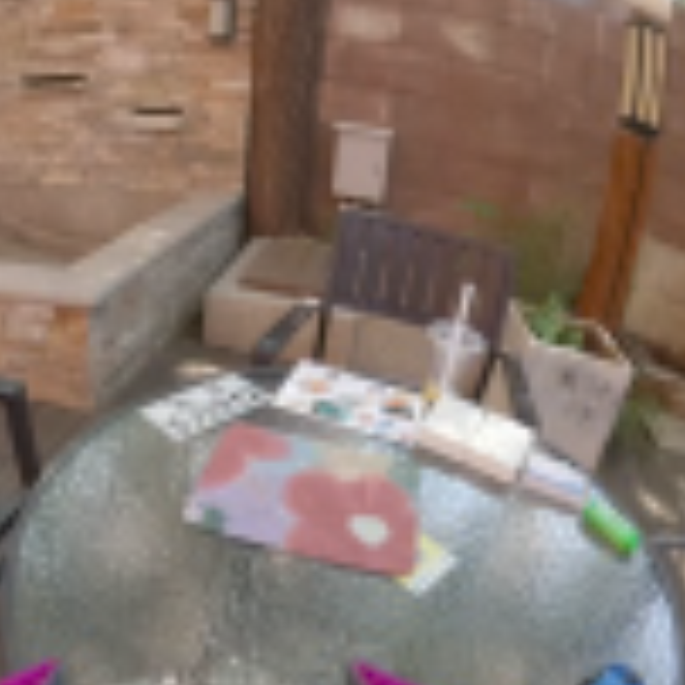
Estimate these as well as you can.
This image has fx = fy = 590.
distance camera point (206, 240)
Report lengths in metres. Answer: Approx. 2.90 meters.
Of the brick wall located at (464, 91) and the stone planter box located at (30, 295), which lies nearer to the camera? Answer: The stone planter box.
What is the distance between the camera and point (179, 647) in metres? Answer: Approx. 0.45 meters.
What depth would a depth sensor at the camera report for point (64, 118) in metres? Answer: Approx. 3.30 meters.
Does point (233, 247) lie beyond 5 meters of the camera? Reply YES or NO. Answer: NO.
What's the camera's distance to point (498, 50) in metres? Answer: Approx. 3.16 meters.
So how far away from us is point (30, 145) in this picture in metres? Answer: Approx. 3.38 meters.
